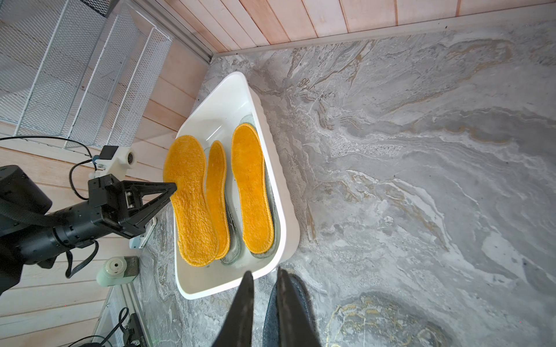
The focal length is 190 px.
What movement along the gripper's own three axes takes its tips to the white storage box at pixel <232, 101>? Give it in m.
=> 0.079 metres left / 0.024 metres up / 0.386 metres forward
If the gripper moves 0.5 metres in the direction it points, is it still short of the yellow insole at pixel <248, 159>, or not? Reply YES or NO.
=> NO
Would the gripper have to move left or right to meet the covered orange insole at pixel <217, 156>?
=> left
